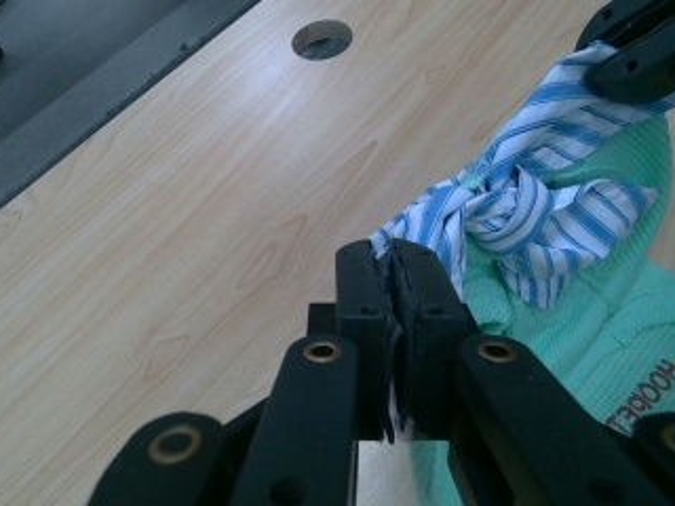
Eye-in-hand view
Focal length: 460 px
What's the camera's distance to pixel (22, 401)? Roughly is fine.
about 252 mm
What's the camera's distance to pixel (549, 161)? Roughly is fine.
about 124 mm
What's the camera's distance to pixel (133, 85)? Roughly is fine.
about 1218 mm
